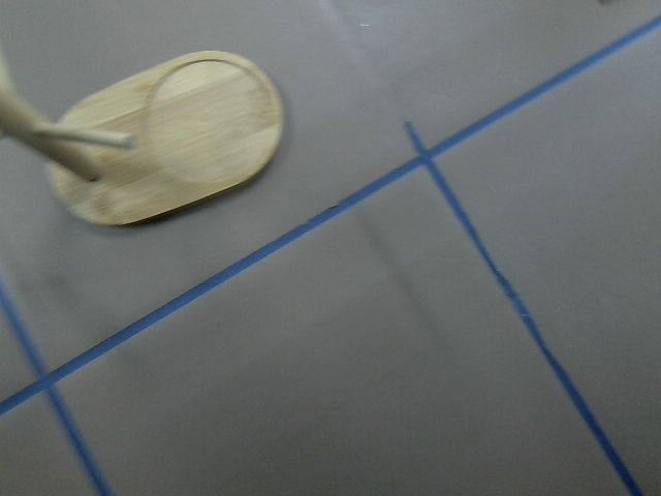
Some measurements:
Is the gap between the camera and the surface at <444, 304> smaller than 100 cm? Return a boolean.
true
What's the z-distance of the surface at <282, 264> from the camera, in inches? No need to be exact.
approximately 18 in
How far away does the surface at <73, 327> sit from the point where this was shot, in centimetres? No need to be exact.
approximately 43 cm
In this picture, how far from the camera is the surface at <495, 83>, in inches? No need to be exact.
approximately 19 in
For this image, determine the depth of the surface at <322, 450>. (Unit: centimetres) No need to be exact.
approximately 43 cm
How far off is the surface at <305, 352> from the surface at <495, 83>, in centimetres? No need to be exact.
approximately 33 cm
